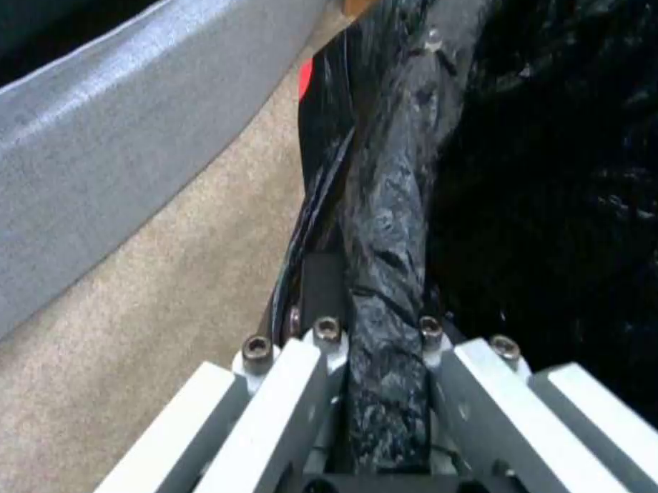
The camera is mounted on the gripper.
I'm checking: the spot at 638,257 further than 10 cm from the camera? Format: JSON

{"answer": true}

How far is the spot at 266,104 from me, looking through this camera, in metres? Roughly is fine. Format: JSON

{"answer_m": 0.60}

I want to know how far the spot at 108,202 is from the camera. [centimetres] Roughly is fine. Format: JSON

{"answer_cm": 40}

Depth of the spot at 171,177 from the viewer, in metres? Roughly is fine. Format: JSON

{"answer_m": 0.47}

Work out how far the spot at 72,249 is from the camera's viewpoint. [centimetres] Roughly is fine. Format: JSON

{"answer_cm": 39}

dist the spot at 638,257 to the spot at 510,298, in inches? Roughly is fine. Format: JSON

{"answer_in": 3}

